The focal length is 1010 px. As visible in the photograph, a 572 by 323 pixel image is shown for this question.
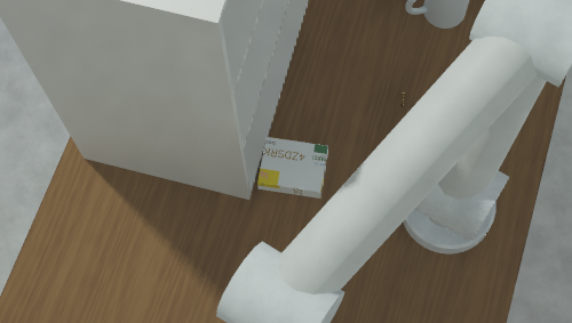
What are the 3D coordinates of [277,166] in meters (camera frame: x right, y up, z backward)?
(-0.012, -0.007, -1.463)

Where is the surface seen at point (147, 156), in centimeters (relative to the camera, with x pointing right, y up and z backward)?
(-19.4, 0.7, -141.7)

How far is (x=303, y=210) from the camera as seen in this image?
146.9cm

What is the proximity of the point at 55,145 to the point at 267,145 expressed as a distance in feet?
3.411

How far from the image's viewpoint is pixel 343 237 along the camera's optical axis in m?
1.112

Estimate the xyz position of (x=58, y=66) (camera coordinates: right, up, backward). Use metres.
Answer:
(-0.265, 0.111, -1.187)

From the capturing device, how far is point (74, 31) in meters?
1.079

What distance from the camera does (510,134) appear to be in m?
1.209

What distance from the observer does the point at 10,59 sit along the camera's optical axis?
96.86 inches

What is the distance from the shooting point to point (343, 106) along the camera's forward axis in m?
1.525

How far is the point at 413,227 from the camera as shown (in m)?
1.421

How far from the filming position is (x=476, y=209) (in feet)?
4.331

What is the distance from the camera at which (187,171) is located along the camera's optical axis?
1431mm
